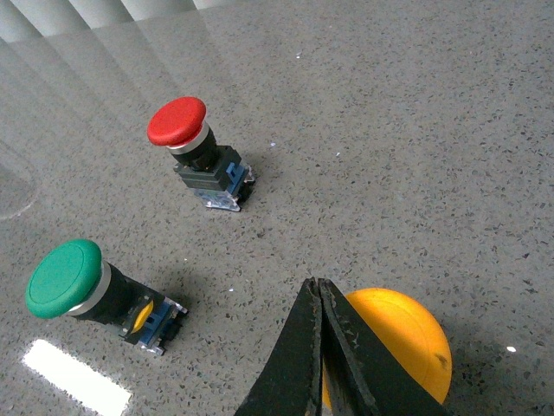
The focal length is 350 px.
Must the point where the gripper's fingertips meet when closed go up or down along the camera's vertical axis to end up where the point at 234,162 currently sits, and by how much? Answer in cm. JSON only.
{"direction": "up", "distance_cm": 5.5}

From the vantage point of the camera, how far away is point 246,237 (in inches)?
8.98

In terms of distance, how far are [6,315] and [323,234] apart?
0.253m

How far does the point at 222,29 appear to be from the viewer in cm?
41.9

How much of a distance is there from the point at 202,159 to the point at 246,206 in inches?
2.00

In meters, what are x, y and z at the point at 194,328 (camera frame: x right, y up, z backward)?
(-0.049, -0.068, -0.203)

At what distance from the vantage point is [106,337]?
0.221 m

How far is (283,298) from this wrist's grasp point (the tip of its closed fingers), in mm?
97

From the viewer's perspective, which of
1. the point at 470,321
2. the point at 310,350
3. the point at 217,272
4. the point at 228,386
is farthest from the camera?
the point at 217,272

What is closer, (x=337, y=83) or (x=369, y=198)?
(x=369, y=198)

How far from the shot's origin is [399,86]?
26.0 centimetres

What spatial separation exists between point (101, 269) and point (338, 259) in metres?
0.122

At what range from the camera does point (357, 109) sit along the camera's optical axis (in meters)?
0.260

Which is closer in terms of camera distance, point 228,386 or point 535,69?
point 228,386

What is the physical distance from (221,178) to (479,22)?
0.241 metres

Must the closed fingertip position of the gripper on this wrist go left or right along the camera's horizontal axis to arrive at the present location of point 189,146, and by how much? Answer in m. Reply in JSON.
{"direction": "left", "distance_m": 0.059}

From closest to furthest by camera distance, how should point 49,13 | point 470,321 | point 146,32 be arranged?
point 470,321 < point 146,32 < point 49,13

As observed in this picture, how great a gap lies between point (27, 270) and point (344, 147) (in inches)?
10.93

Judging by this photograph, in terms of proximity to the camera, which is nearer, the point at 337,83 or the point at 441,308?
the point at 441,308

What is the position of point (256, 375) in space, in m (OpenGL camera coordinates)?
(-0.011, -0.084, -0.175)

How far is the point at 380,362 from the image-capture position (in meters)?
0.066

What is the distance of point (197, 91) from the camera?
35.6 centimetres

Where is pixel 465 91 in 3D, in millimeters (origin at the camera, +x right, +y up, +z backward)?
(129, 83, -235)

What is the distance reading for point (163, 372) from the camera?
0.194 meters

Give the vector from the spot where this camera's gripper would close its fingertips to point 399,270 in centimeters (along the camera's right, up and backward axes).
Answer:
(5.6, -0.8, -8.0)

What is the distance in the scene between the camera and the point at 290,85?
307mm

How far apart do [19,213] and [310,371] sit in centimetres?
38.3
